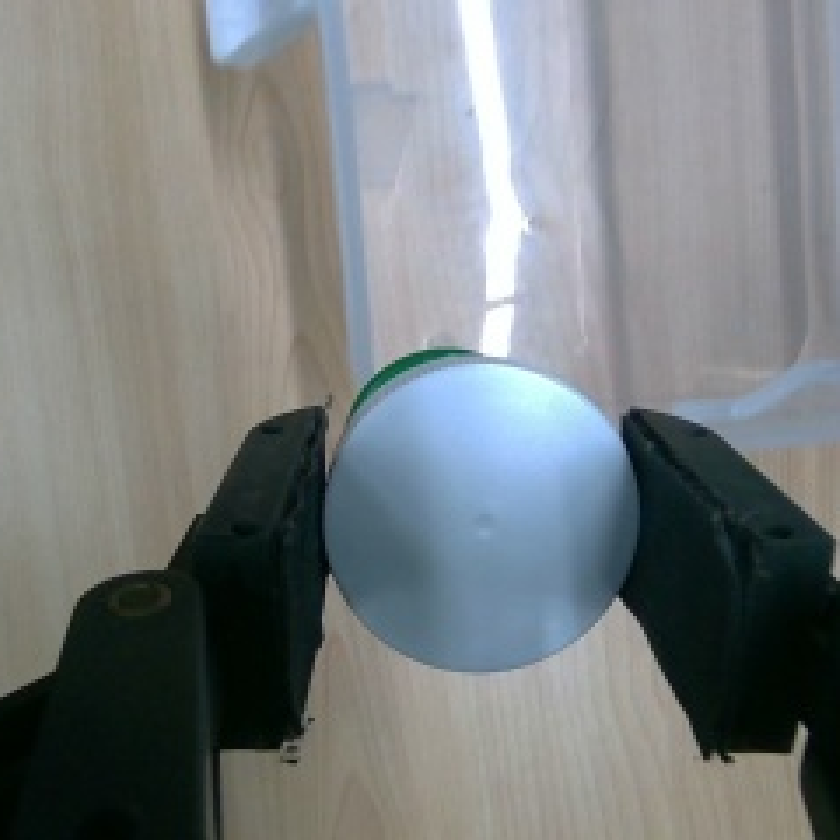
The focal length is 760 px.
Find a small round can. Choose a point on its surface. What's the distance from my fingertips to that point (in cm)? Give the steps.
Where the fingertips would meet: pixel (468, 463), depth ~ 11.2 cm
Small round can: pixel (484, 505), depth ~ 9.0 cm
Ahead = object depth - fingertip depth = 9.0 - 11.2 = -2.2 cm
Right of the fingertips ~ 0.0 cm
Down from the fingertips ~ 0.4 cm
Total distance = sqrt(ahead**2 + right**2 + down**2) = sqrt((-2.2)**2 + 0.0**2 + 0.4**2) = 2.2 cm
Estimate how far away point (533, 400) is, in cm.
8.9
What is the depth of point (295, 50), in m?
0.28
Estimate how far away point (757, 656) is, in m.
0.07
